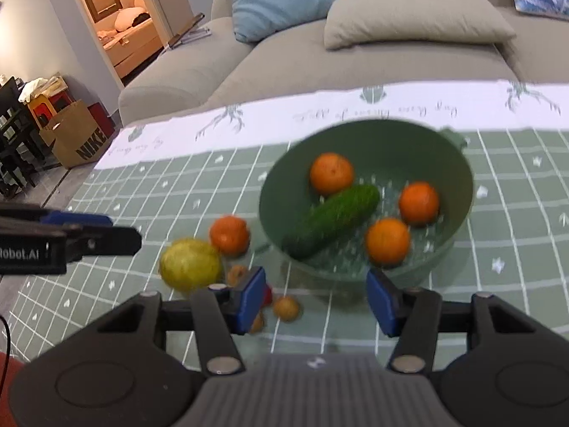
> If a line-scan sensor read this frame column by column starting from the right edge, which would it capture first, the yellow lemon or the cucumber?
the cucumber
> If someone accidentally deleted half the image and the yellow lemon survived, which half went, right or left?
right
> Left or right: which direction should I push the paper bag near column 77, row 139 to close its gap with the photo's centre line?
right
